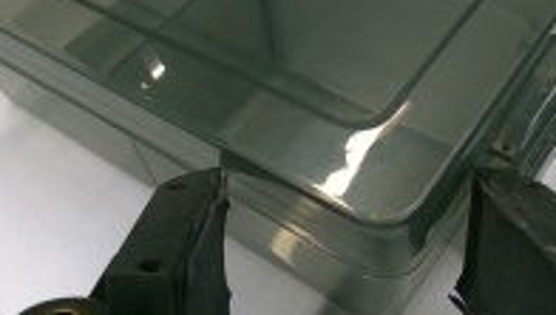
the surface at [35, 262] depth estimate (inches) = 6
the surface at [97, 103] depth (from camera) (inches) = 5
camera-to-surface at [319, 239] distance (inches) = 4
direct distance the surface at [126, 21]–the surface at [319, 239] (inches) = 2
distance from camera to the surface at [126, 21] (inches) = 5
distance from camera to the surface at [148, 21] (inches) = 4
